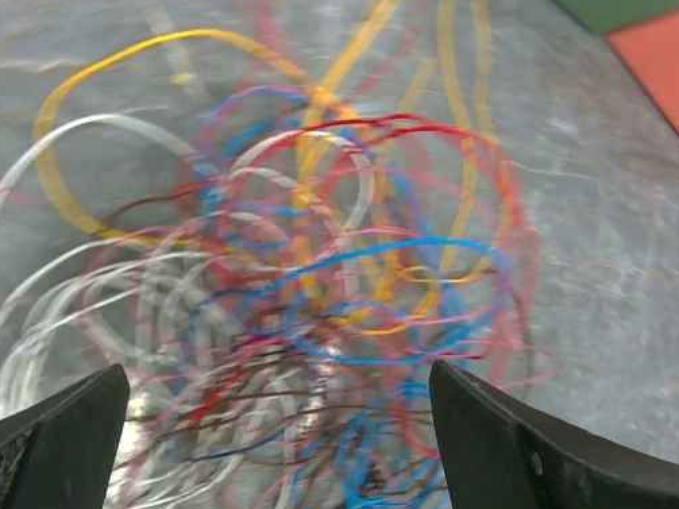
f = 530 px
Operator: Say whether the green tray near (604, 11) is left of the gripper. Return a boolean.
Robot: False
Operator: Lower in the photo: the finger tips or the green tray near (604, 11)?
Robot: The finger tips
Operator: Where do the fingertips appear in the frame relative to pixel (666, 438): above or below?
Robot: Above
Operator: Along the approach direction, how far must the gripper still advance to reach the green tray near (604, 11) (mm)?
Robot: 279 mm
